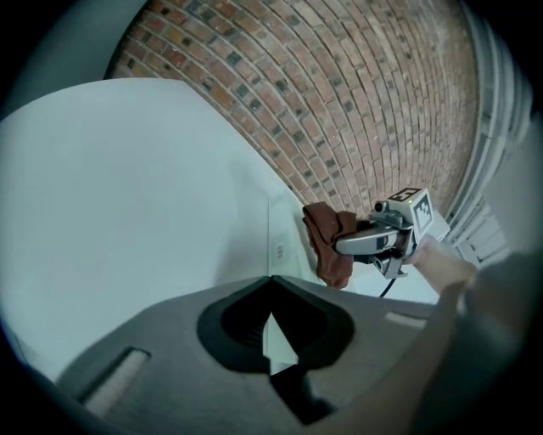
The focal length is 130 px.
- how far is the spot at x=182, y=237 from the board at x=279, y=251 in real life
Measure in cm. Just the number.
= 14.9
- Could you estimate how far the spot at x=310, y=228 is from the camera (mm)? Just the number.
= 197
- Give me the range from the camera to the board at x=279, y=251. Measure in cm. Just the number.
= 21.6
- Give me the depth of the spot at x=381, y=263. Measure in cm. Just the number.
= 18.0
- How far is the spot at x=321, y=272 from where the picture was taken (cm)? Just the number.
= 18.2
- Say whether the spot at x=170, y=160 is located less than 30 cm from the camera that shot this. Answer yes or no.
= Yes
